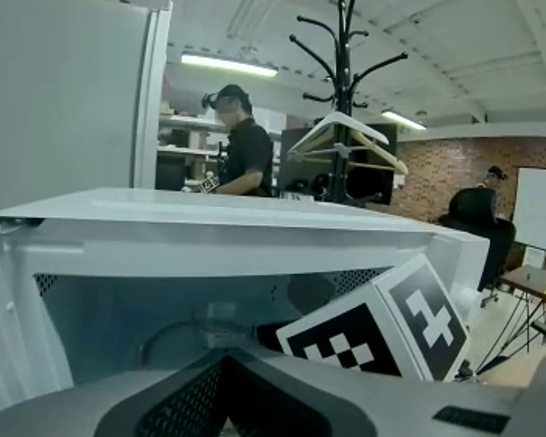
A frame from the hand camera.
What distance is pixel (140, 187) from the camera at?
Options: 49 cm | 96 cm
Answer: 49 cm
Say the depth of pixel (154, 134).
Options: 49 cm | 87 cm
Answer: 49 cm
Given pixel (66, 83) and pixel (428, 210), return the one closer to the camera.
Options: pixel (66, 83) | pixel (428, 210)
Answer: pixel (66, 83)
